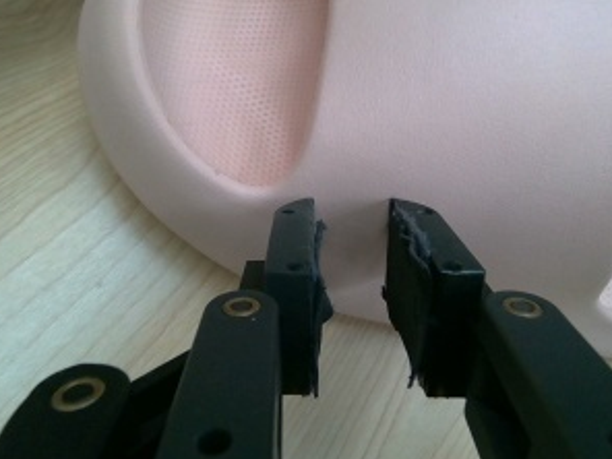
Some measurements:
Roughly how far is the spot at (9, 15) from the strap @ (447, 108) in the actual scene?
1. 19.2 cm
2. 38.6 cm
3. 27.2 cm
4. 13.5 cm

4.

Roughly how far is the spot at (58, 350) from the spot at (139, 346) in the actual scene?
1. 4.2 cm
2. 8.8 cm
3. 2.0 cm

3.

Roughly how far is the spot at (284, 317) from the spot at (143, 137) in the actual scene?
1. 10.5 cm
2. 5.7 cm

2.

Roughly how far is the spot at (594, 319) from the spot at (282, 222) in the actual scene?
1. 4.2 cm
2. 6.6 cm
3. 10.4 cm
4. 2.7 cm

3.

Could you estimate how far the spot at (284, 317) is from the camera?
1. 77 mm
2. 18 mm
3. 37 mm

1.

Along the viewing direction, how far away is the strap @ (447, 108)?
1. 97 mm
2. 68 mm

1.

